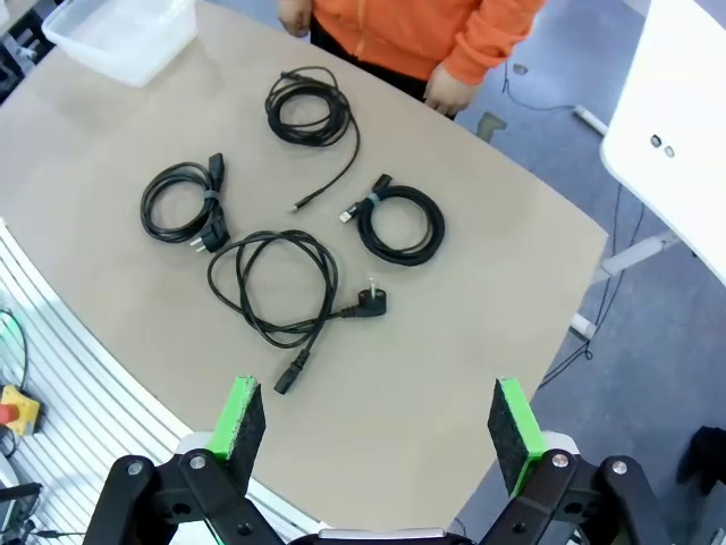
So how far away from us is the table at (478, 342) in this picture?
1. 27.8 centimetres
2. 209.9 centimetres
3. 54.5 centimetres
4. 107.0 centimetres
3
i need the depth for the surface at (280, 258)
1. 32.0 centimetres
2. 55.8 centimetres
3. 18.3 centimetres
4. 97.5 centimetres
2
What's the depth of the surface at (630, 361) in this frame?
1. 536.6 centimetres
2. 277.8 centimetres
3. 143.8 centimetres
4. 74.4 centimetres
3
What's the distance to the surface at (377, 315) from the camera position?
1. 28.6 centimetres
2. 53.5 centimetres
3. 8.2 centimetres
4. 15.3 centimetres
2
